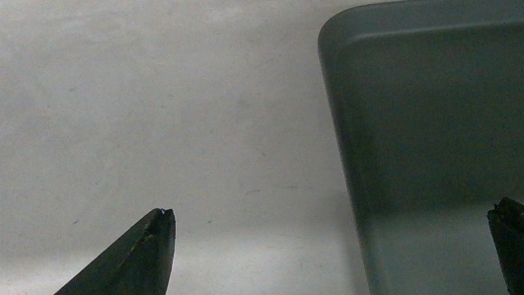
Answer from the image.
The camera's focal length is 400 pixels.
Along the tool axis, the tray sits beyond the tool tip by 0.10 m.
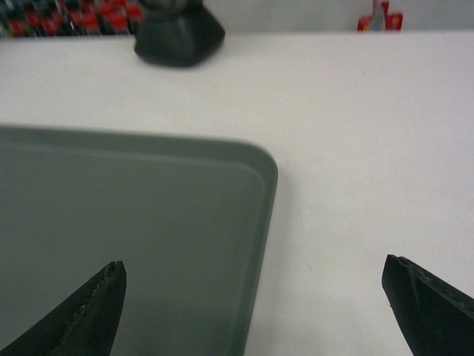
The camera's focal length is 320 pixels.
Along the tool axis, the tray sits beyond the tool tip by 0.11 m.
